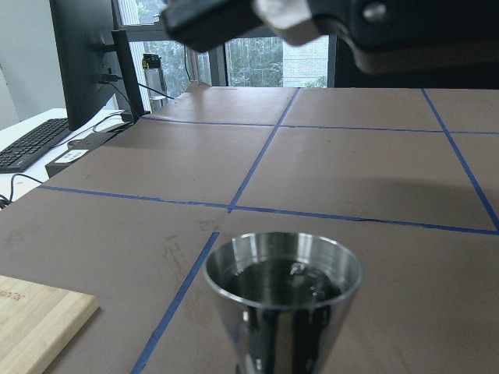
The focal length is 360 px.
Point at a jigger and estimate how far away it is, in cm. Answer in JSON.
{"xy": [284, 287], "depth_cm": 18.5}
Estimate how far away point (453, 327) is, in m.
0.374
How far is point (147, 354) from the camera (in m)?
0.366
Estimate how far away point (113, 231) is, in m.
0.564
